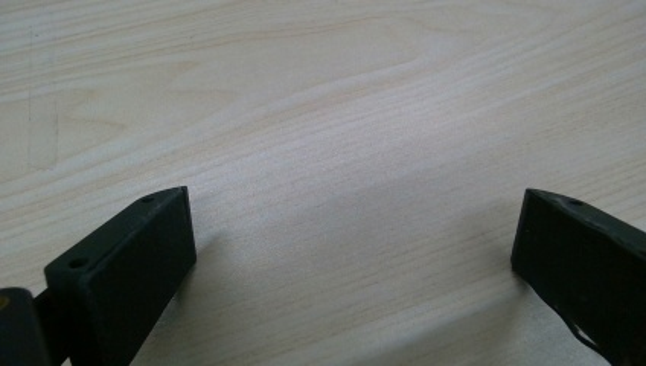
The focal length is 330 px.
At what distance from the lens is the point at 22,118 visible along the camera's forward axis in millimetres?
123

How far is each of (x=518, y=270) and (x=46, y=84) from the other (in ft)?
0.595

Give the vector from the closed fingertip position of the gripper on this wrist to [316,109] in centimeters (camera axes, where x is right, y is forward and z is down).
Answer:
(-1.2, 1.1, -3.5)

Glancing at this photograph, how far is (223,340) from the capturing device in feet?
0.295

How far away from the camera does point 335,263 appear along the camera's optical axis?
99mm

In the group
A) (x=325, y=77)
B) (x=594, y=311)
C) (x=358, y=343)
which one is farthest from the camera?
(x=325, y=77)

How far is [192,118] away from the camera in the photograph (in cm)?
12.3

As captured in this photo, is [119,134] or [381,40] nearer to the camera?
[119,134]

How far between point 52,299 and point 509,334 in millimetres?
105

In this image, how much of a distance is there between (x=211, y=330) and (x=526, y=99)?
13.5cm

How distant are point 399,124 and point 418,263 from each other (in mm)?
50

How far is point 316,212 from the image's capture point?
0.106 metres

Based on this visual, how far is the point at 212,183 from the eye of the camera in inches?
4.36

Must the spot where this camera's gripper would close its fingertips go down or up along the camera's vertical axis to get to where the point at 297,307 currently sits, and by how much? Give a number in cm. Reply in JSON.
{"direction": "down", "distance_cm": 2.8}

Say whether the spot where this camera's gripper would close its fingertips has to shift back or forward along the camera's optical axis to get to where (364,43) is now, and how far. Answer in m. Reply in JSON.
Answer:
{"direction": "forward", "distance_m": 0.026}

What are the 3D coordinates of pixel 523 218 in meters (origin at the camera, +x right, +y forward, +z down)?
(0.052, 0.085, 0.009)

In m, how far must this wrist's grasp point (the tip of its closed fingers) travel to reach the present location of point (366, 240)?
0.016

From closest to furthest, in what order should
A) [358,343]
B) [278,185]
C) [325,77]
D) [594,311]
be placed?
[594,311], [358,343], [278,185], [325,77]

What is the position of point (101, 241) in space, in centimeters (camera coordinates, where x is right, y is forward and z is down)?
(-4.1, 6.1, 1.1)

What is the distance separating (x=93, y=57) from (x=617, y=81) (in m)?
0.212

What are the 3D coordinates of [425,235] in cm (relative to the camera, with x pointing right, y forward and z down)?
(3.2, 10.2, 1.6)

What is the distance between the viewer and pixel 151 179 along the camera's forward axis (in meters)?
0.112

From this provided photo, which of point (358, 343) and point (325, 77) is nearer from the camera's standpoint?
point (358, 343)

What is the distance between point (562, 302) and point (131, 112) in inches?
5.75

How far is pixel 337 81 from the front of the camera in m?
0.130

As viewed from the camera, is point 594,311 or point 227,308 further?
point 227,308

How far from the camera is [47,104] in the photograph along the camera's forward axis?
0.126 metres
